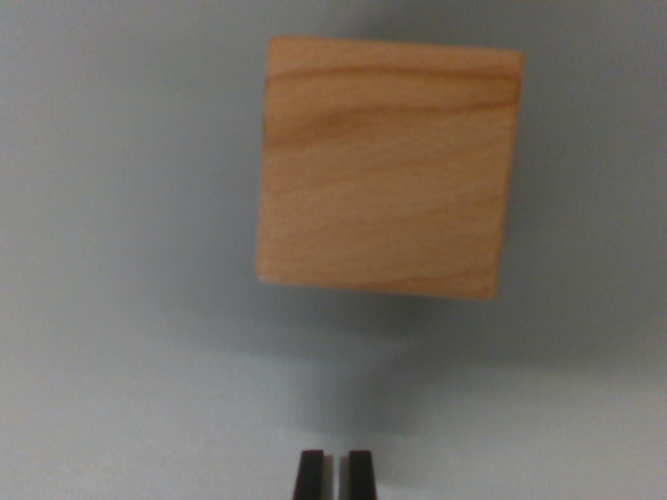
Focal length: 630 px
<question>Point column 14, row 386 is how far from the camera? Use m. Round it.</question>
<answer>About 0.16 meters.</answer>
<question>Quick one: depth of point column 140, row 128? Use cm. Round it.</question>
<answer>About 16 centimeters.</answer>
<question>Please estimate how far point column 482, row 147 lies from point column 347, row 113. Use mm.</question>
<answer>About 24 millimeters.</answer>
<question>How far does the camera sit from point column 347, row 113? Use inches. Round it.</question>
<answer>About 4 inches.</answer>
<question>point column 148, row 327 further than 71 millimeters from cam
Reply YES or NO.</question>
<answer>YES.</answer>
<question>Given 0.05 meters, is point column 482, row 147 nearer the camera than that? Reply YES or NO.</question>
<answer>NO.</answer>
